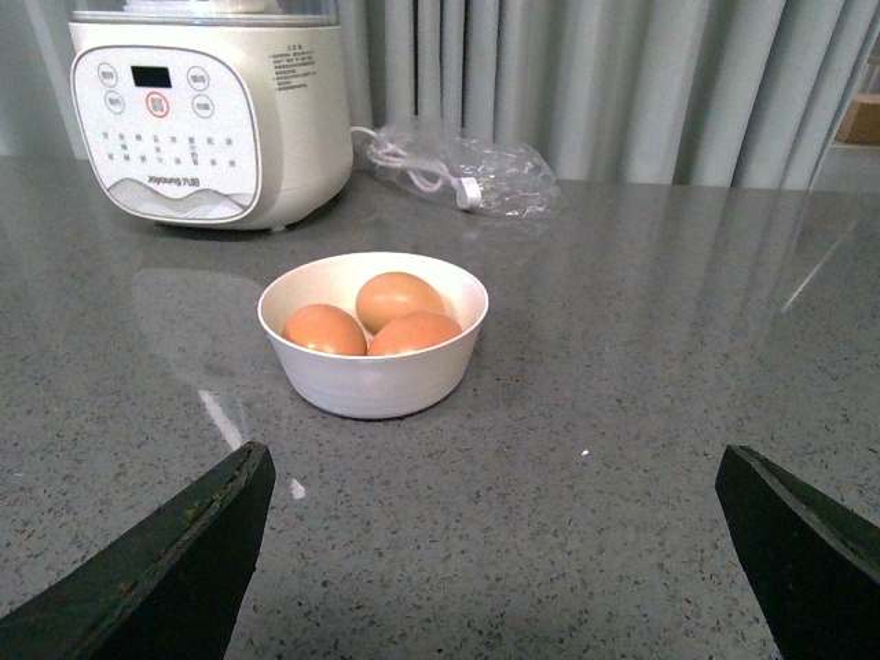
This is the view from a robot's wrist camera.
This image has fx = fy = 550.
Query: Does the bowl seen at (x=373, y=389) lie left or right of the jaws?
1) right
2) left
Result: 2
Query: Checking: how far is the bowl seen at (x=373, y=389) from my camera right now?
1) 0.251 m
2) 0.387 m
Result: 1
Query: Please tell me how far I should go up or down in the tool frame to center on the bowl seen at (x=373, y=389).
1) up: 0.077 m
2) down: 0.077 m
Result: 2
